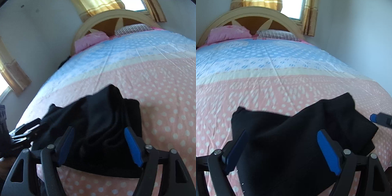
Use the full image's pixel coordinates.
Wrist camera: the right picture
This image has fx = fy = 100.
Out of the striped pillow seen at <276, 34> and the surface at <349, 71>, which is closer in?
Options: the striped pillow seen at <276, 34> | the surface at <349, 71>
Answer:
the surface at <349, 71>
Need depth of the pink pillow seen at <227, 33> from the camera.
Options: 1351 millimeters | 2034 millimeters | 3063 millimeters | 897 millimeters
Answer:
897 millimeters
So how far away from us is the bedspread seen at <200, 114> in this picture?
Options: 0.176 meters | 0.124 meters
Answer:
0.176 meters
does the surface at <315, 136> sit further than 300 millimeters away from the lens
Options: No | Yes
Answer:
No
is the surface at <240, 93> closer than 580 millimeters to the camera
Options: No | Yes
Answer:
Yes
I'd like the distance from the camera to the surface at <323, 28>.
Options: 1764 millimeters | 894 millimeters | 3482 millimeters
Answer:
1764 millimeters
